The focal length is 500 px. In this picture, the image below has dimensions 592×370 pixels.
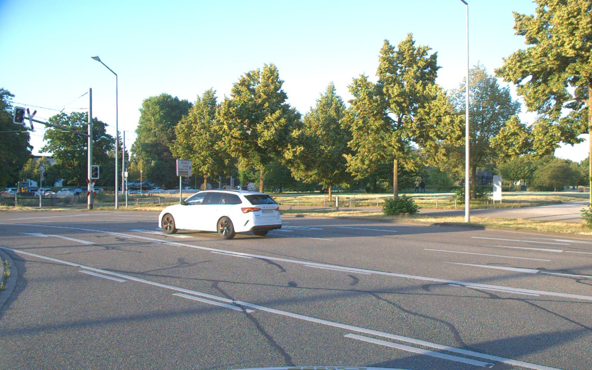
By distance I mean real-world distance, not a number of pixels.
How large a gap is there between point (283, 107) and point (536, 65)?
679 inches

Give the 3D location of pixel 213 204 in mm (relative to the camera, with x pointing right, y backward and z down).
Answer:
(-2737, -15615, 671)

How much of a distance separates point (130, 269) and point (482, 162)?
27040 mm

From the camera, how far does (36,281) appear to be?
7922mm

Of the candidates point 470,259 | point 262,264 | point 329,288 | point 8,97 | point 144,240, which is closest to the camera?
point 329,288

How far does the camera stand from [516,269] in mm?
9786

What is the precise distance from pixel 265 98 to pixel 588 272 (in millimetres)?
25140

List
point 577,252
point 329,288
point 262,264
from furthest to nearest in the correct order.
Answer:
point 577,252 → point 262,264 → point 329,288

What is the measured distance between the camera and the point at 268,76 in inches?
1304

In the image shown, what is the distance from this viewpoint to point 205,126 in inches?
1783

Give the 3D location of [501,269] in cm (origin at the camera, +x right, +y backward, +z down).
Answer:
(398, -986, 164)

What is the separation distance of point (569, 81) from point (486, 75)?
1208 centimetres

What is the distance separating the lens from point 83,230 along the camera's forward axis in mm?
18136

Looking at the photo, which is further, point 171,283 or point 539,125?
point 539,125

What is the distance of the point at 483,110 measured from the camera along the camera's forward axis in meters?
31.2

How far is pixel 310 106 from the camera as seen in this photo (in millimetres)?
40380

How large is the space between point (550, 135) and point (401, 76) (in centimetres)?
844

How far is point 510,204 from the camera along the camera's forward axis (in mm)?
32867

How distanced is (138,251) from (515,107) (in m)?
26.7

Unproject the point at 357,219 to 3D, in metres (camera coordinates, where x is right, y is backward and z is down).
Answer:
(2.92, -25.79, 1.87)

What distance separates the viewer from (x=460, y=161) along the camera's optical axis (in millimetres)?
34330

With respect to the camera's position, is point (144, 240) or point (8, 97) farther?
point (8, 97)

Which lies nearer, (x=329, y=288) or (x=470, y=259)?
(x=329, y=288)
